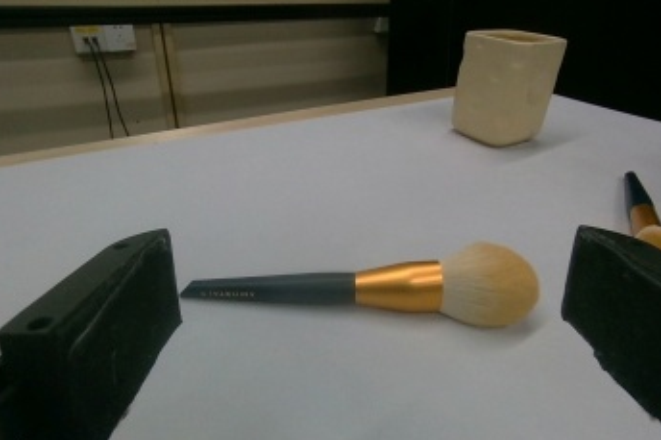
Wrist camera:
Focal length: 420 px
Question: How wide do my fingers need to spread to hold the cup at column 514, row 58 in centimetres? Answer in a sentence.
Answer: The cup at column 514, row 58 has a width of 9.7 cm.

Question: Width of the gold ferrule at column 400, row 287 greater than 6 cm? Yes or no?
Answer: No.

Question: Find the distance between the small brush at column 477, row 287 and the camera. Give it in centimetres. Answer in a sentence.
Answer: The distance from the camera to the small brush at column 477, row 287 is 21.0 cm.

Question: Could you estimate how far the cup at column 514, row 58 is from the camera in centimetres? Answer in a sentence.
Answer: The depth at the cup at column 514, row 58 is 40.0 cm.

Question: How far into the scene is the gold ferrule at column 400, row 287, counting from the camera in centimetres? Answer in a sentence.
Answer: The depth of the gold ferrule at column 400, row 287 is 22.1 cm.

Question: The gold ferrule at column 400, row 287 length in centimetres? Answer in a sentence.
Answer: The physical length of the gold ferrule at column 400, row 287 comes to roughly 4.4 cm.

